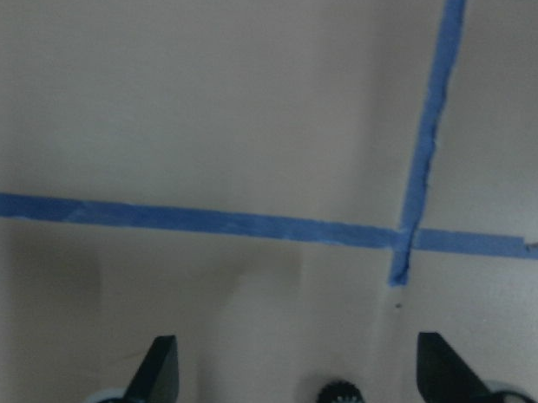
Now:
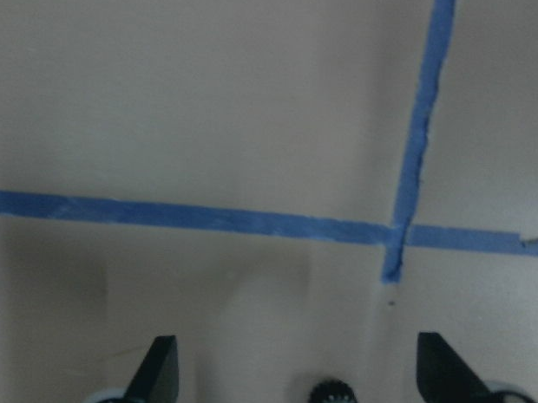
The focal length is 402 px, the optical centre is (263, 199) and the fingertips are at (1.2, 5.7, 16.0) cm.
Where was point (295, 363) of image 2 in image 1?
[303, 365]
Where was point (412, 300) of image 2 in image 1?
[418, 302]
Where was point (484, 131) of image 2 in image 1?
[491, 139]
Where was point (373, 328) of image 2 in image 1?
[380, 330]
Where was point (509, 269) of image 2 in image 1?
[514, 272]
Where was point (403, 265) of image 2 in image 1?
[410, 268]
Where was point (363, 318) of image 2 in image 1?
[370, 320]
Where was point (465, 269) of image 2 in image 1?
[470, 273]
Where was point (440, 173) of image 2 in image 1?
[447, 179]
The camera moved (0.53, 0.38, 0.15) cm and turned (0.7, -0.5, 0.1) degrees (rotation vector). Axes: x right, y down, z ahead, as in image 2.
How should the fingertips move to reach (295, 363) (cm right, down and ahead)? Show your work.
In image 1: (303, 365)
Lens distortion: small
Without the rotation = (303, 365) rotated by (-0.7, 0.5, -0.1) degrees = (307, 371)
Parallax in x = 307 - 295 = 12 px
Pixels from centre = 307 - 263 = 44 px
Depth = (focal length × move right - pixels from centre × move ahead) / parallax = (402 × 0.53 - 44 × 0.15) / 12 = (213.06 - 6.6) / 12 = 206.46 / 12 = 17.2 cm
Right of the camera = (x - centre x) × depth / focal length = (295 - 263) × 17.2 / 402 = 1.4 cm
Down from the camera = (y - centre y) × depth / focal length = (363 - 199) × 17.2 / 402 = 7.0 cm
Offset = (right, down, depth) - fingertips = (1.4, 7.0, 17.2) - (1.2, 5.7, 16.0) = (0.2, 1.3, 1.2) cm
Would closing now pinch that exact spot? maybe
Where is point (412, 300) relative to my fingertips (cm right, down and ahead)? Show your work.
In image 1: (418, 302)
Lens distortion: small
Without the rotation = (418, 302) rotated by (-0.7, 0.5, -0.1) degrees = (423, 307)
Parallax in x = 423 - 412 = 11 px
Pixels from centre = 423 - 263 = 160 px
Depth = (focal length × move right - pixels from centre × move ahead) / parallax = (402 × 0.53 - 160 × 0.15) / 11 = (213.06 - 24) / 11 = 189.06 / 11 = 17.2 cm
Right of the camera = (x - centre x) × depth / focal length = (412 - 263) × 17.2 / 402 = 6.4 cm
Down from the camera = (y - centre y) × depth / focal length = (300 - 199) × 17.2 / 402 = 4.3 cm
Offset = (right, down, depth) - fingertips = (6.4, 4.3, 17.2) - (1.2, 5.7, 16.0) = (5.2, -1.4, 1.2) cm
Would closing now pinch that exact spot? no
